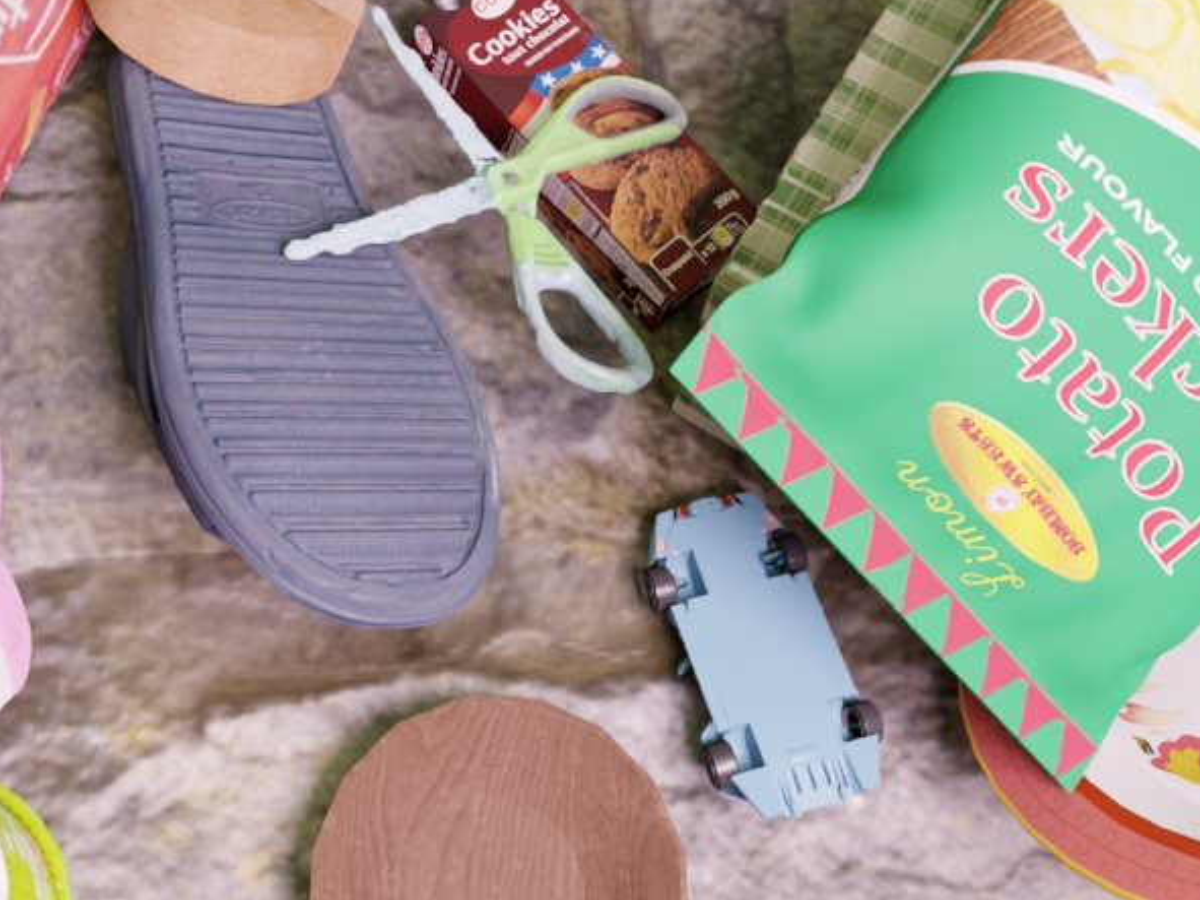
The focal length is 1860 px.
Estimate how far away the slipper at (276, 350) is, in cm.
61.5
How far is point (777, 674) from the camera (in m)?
0.608
